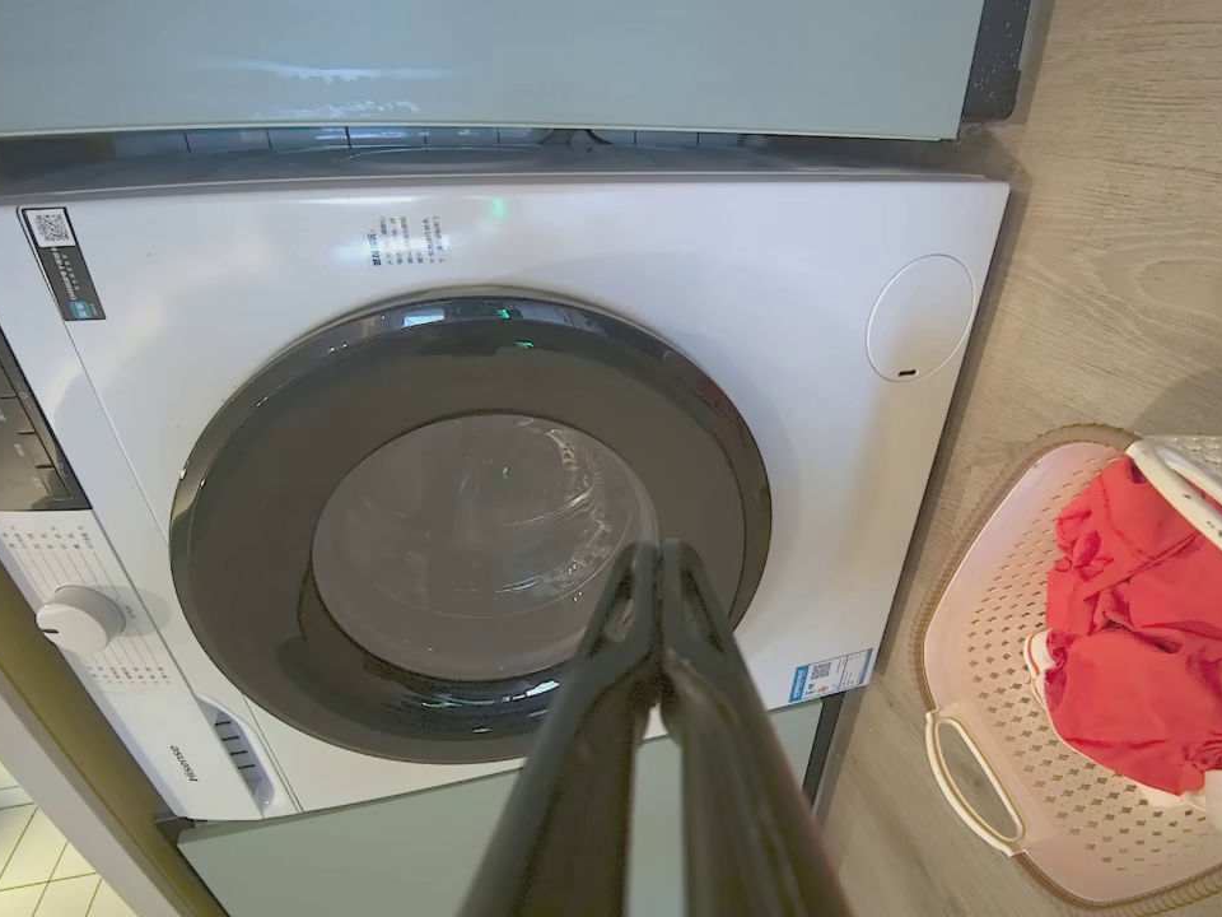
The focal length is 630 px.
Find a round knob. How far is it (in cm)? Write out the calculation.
Location: (80, 615)
Edge pixels: (53, 594), (107, 644)
Span in the image = √((107 − 53)² + (644 − 594)²) = 74 px
Physical span ≈ 5.3 cm
Depth = focal length × physical span ÷ span in the image = 630 × 5.3 ÷ 74 = 45.1 cm
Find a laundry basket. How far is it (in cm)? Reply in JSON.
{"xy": [1133, 857], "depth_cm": 39.6}
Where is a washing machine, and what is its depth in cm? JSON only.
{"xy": [318, 390], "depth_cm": 40.8}
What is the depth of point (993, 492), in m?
0.416
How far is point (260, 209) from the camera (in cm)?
38.8
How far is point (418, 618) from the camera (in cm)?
58.1
